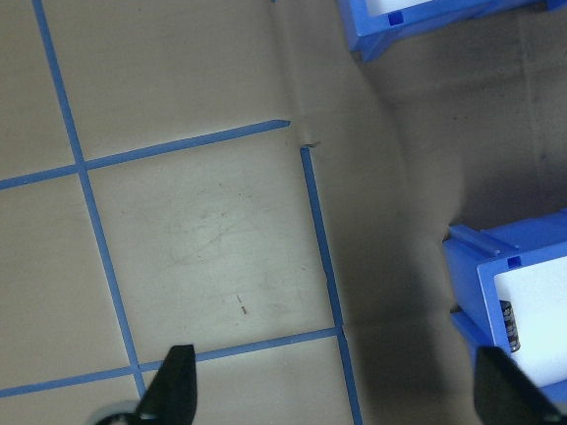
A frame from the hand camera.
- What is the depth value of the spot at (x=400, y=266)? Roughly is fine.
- 19 in
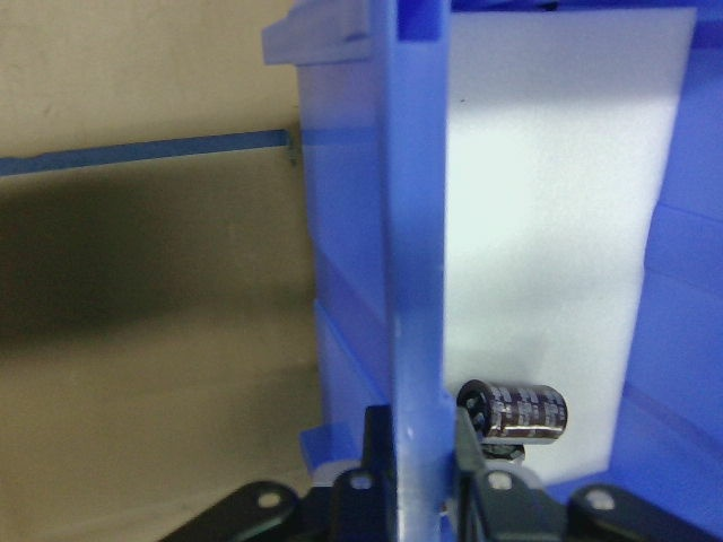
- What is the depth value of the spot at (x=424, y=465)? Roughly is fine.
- 5 in
